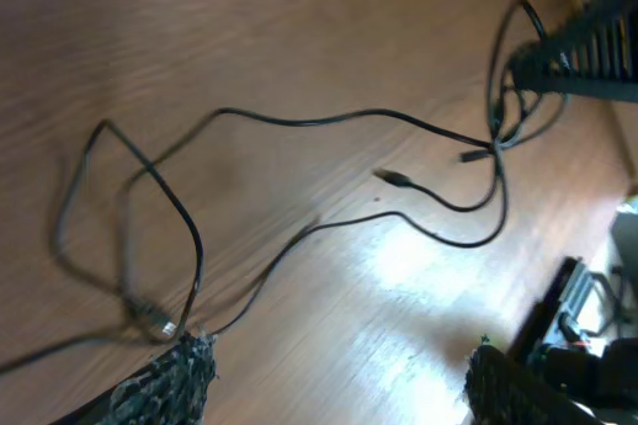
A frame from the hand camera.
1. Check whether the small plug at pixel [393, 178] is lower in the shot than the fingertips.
no
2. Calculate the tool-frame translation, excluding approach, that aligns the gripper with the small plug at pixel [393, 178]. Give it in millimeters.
right by 50, down by 74
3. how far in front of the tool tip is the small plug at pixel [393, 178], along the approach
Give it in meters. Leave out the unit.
0.335
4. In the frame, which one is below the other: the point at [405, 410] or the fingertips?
the point at [405, 410]
